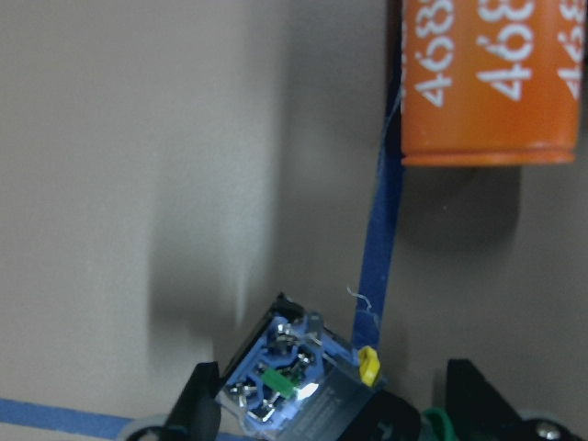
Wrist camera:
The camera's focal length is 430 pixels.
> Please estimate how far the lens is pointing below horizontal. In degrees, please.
Roughly 83 deg.
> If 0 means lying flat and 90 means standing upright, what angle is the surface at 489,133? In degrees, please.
Roughly 17 deg.
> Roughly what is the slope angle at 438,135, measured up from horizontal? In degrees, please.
Roughly 47 deg.
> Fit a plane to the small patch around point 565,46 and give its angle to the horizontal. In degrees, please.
Roughly 24 deg.
